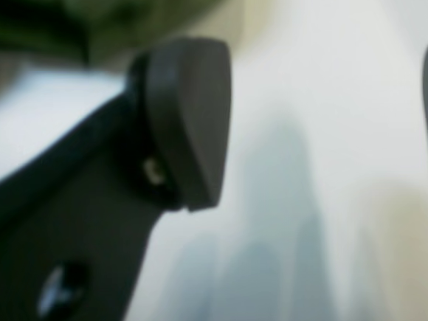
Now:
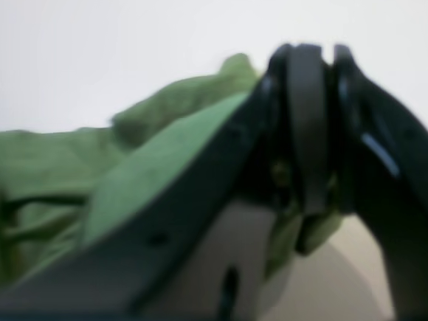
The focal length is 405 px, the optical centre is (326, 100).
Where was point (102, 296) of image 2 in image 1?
on the gripper
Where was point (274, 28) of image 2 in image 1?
out of view
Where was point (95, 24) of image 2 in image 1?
out of view
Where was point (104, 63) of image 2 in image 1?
out of view
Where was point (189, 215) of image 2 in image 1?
on the gripper
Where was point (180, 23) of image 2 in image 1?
out of view
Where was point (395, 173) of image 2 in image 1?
on the gripper
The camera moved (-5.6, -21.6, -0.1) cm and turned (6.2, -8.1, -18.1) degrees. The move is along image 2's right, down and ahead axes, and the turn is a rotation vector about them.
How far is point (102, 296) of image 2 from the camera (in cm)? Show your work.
Match in image 1: it moves with the camera, so can't triangulate
Estimated depth ≈ 4.8 cm
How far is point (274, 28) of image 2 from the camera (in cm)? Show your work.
Match in image 1: out of view, so can't triangulate
Estimated depth ≈ 35.8 cm
